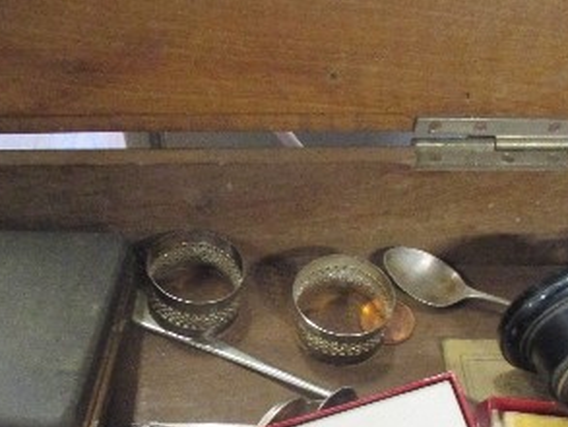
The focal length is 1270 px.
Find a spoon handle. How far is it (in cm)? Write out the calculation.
Location: (229, 354)
Edge pixels: (134, 313), (328, 394)
Apparent size = √((328 - 134)² + (394 - 313)²) = 210 px
Actual size ≈ 8.8 cm
Depth = focal length · actual size / apparent size = 1270 · 8.8 / 210 = 53.2 cm
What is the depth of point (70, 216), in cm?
52.3
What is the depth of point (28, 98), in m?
0.49
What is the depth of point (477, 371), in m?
0.52
